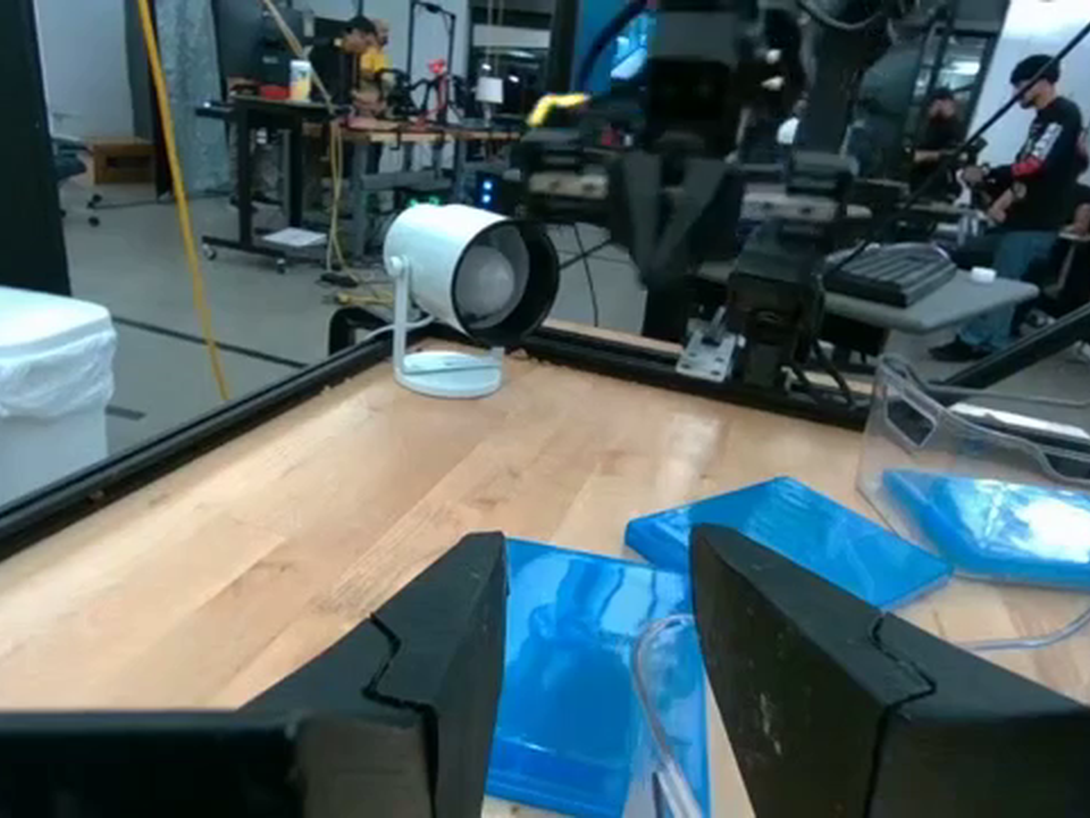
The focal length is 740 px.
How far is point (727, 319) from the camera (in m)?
0.756
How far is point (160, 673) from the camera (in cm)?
33.8
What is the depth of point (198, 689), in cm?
33.2
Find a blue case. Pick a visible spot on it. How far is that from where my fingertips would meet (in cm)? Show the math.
Where the fingertips would meet: pixel (594, 545), depth: about 11.0 cm
Blue case: pixel (780, 512), depth: about 52.3 cm
Forward = object depth - fingertip depth = 52.3 - 11.0 = 41.3 cm
Right of the fingertips: about 17.1 cm
Down from the fingertips: about 4.9 cm
Total distance = sqrt(forward^2 + right^2 + down^2) = sqrt(41.3^2 + 17.1^2 + 4.9^2) = 45.0 cm
